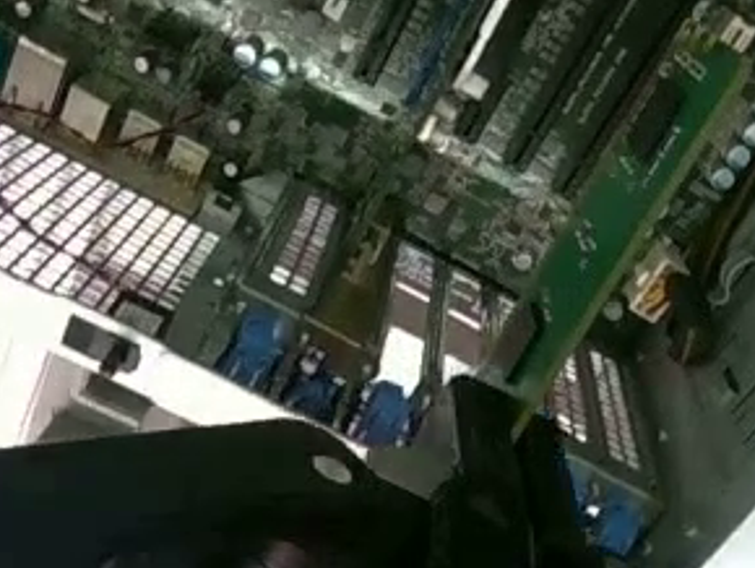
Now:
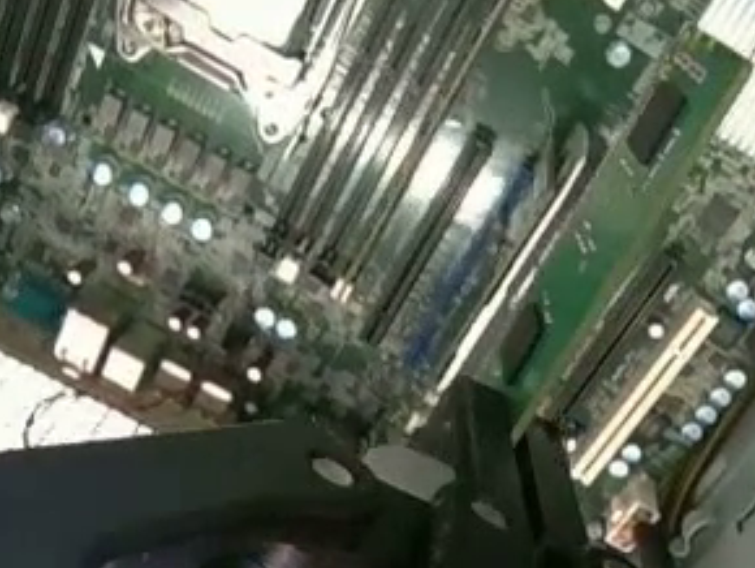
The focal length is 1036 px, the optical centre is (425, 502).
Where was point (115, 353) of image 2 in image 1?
[74, 94]
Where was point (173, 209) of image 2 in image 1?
out of view
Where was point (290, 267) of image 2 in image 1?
out of view
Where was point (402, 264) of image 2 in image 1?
out of view
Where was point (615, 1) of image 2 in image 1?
out of view
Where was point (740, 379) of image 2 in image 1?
out of view
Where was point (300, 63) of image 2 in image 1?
out of view
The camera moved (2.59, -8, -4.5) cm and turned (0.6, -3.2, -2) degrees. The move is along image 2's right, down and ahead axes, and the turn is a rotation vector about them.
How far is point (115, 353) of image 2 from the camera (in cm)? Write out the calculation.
Same point in image 1: (74, 94)
Lens distortion: small
Without the rotation = (74, 94) rotated by (-0.6, 3.2, 2) degrees = (152, 102)
Parallax in y = 102 - 353 = -251 px
Pixels from centre = 102 - 502 = -400 px
Depth = (focal length * move down - pixels from centre * move ahead) / parallax = (1036 * (-8) - (-400) * (-4.5)) / (-251) = (-8288 - 1800) / (-251) = -10088 / (-251) = 40.2 cm
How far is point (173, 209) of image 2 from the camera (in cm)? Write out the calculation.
Same point in image 1: out of view, so can't triangulate
Estimated depth ~ 38.4 cm
